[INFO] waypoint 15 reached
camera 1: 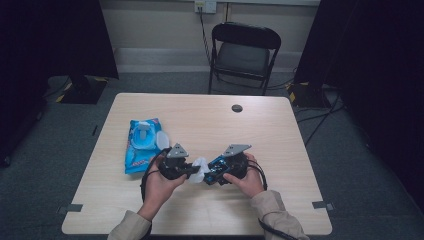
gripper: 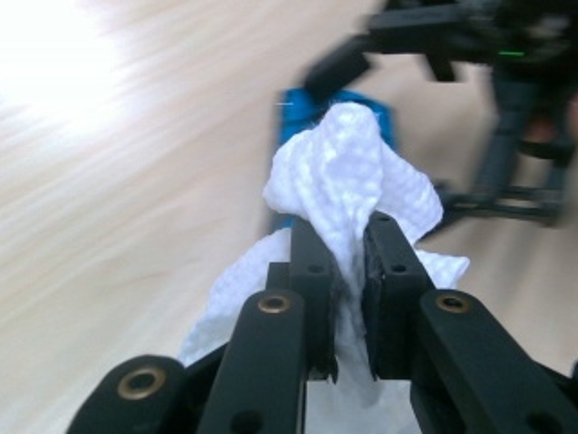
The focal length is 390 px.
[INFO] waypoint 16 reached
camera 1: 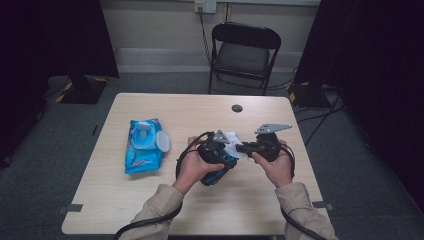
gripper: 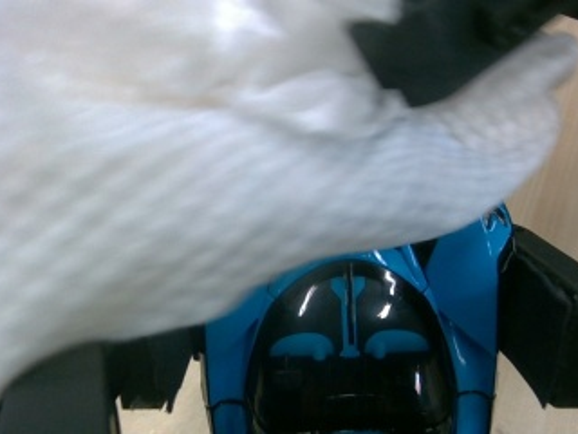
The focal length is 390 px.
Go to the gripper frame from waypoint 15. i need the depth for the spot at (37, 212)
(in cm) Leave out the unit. 19.2
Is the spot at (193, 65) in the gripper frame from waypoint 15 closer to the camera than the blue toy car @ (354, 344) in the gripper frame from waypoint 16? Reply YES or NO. NO
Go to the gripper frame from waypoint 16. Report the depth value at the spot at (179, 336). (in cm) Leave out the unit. 7.5
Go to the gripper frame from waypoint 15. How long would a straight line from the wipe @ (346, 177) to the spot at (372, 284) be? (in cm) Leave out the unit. 2.5
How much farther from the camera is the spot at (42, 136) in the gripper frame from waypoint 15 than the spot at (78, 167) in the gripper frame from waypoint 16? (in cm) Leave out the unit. 15.8
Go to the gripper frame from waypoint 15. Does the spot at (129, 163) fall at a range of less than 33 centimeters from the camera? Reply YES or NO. YES
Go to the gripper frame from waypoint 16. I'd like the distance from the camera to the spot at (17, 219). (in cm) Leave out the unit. 5.9
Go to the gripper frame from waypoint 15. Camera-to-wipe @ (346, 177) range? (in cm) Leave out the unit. 8.6
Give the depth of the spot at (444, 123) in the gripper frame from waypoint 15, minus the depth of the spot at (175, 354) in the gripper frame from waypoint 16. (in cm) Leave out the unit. 18.4
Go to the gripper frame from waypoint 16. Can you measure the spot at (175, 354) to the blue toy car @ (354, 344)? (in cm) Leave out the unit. 3.4
